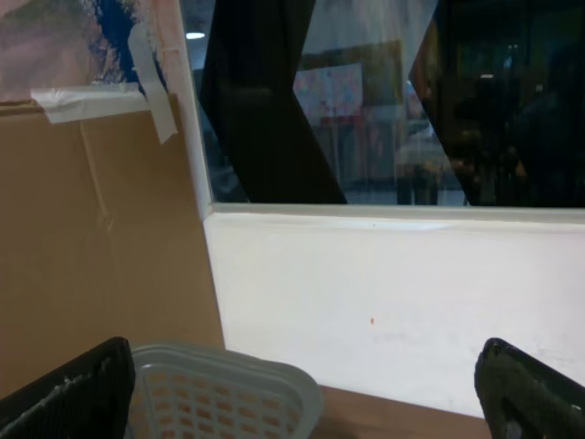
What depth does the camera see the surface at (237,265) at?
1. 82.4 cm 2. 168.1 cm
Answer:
1. 82.4 cm
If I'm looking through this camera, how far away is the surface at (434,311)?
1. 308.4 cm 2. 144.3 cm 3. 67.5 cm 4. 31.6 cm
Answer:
3. 67.5 cm
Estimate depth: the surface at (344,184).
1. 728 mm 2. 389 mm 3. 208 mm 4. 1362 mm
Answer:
1. 728 mm
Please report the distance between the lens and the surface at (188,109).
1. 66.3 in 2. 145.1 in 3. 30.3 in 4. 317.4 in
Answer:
3. 30.3 in
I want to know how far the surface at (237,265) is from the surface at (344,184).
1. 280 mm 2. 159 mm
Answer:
1. 280 mm
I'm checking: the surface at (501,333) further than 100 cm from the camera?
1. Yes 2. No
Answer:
2. No
